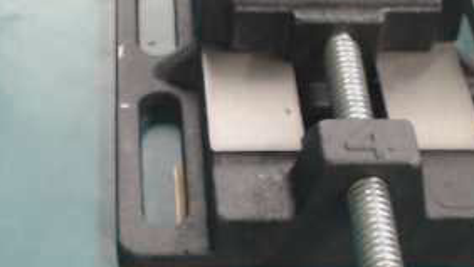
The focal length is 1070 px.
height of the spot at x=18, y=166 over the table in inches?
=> 0.0 inches
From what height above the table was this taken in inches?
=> 11.4 inches
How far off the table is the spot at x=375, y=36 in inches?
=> 1.7 inches
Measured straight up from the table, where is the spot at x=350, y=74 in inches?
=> 1.8 inches
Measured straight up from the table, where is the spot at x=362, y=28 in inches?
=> 1.8 inches
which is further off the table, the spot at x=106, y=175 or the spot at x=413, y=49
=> The spot at x=413, y=49
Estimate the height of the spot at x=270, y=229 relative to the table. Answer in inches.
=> 0.9 inches
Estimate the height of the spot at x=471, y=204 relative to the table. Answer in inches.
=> 1.1 inches
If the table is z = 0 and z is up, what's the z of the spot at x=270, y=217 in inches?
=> 1.1 inches
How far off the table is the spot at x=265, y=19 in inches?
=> 1.8 inches
